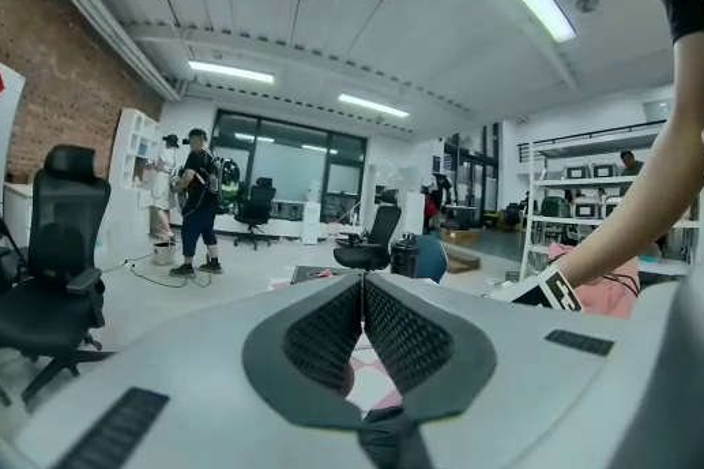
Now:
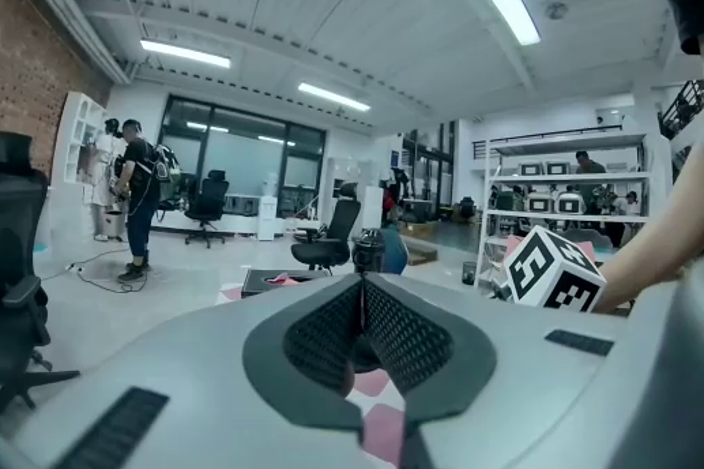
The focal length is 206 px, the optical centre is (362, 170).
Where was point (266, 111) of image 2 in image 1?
[309, 121]
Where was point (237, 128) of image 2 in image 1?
[282, 138]
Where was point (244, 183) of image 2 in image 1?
[289, 189]
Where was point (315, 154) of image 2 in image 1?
[357, 161]
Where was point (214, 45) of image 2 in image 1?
[257, 63]
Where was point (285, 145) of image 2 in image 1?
[328, 153]
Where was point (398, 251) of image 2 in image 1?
[437, 258]
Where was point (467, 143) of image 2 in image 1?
[512, 146]
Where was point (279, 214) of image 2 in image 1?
[323, 219]
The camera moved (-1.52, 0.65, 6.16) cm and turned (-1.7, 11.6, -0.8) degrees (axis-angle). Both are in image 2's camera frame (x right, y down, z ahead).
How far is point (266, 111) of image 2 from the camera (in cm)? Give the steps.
Same point in image 1: (309, 121)
Lens distortion: too large to triangulate
Depth ≈ 417.3 cm
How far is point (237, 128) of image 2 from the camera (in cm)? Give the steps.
Same point in image 1: (282, 138)
Lens distortion: too large to triangulate
Depth ≈ 397.9 cm
